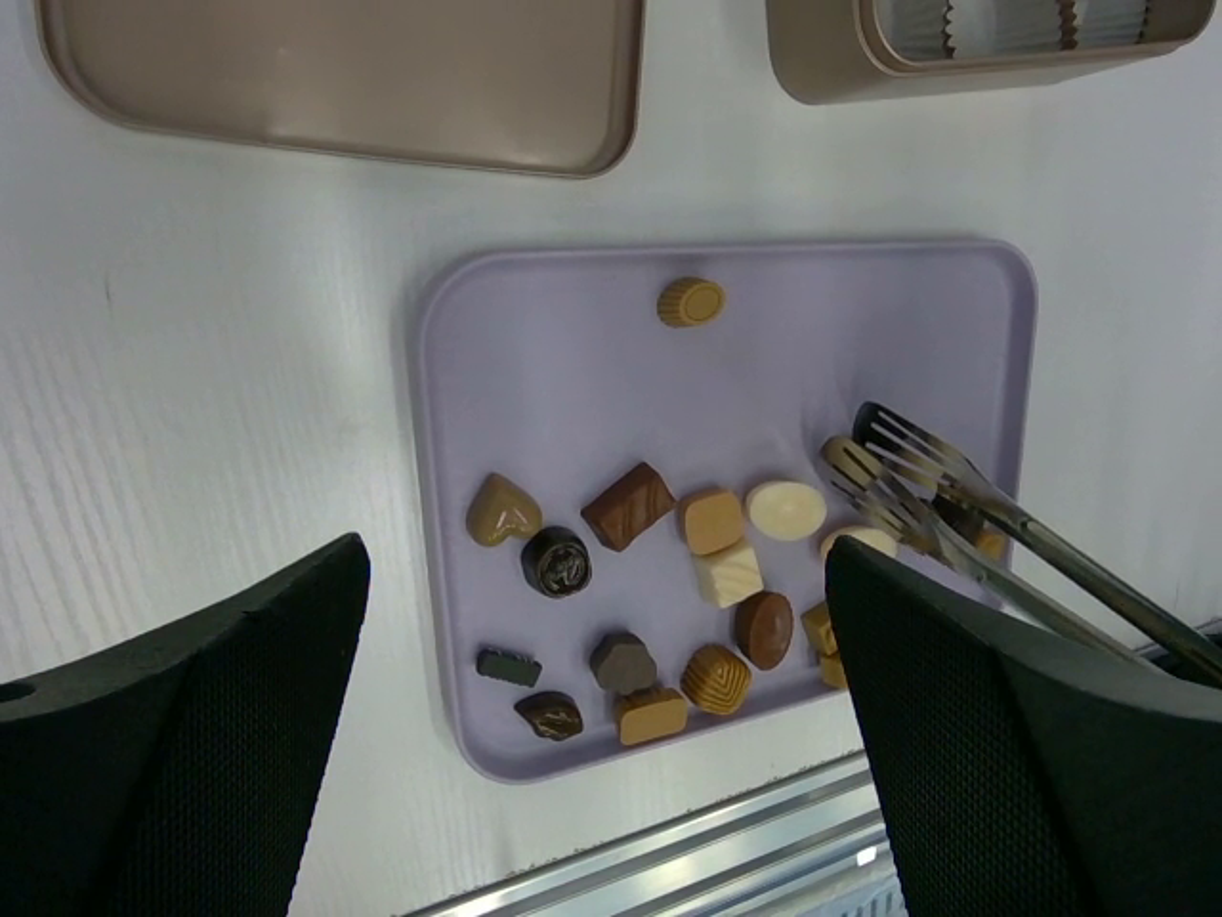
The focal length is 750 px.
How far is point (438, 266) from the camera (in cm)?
27.1
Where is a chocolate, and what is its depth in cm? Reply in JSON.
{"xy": [638, 497], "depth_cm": 30.6}
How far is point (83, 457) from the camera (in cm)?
24.2
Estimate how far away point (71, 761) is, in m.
0.07
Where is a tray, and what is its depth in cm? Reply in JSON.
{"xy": [506, 85], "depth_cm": 26.5}
